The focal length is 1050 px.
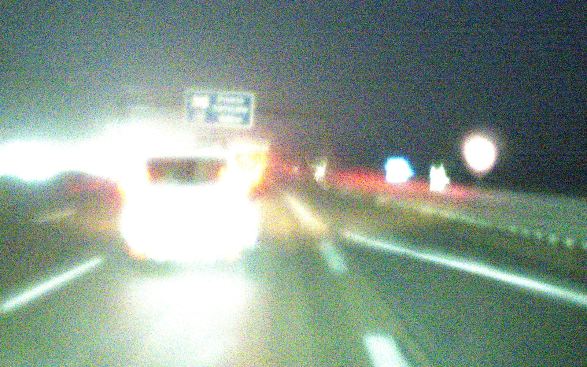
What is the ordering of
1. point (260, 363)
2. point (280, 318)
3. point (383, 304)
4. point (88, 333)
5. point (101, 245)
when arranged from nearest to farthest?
point (260, 363)
point (88, 333)
point (280, 318)
point (383, 304)
point (101, 245)

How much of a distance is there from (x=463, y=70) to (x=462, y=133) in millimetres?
1833

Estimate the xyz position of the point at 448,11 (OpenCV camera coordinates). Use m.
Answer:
(4.60, -4.91, 30.77)

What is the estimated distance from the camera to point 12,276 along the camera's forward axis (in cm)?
1409

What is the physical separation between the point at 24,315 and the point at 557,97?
22660 mm

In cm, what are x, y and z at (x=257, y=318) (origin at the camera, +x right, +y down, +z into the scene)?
(-34, 138, 1049)

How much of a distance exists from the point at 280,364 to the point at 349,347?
895mm

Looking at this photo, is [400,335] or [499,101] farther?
[499,101]

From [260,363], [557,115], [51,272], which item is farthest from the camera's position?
[557,115]

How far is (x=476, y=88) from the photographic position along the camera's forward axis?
30.8 m

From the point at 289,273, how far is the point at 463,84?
56.5 ft

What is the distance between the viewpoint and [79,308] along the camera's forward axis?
36.1ft

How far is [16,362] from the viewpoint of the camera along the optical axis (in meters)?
8.15

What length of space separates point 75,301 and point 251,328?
264 centimetres

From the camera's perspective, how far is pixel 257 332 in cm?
960

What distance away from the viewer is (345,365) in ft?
26.8

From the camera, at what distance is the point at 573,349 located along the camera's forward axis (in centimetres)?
908

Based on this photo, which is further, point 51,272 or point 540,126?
point 540,126

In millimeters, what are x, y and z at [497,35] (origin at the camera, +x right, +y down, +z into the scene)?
(6004, -4193, 30524)

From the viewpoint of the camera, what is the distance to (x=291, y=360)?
8.38 m

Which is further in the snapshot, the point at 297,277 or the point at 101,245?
the point at 297,277

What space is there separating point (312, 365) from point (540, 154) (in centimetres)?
2361

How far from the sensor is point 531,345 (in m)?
9.13
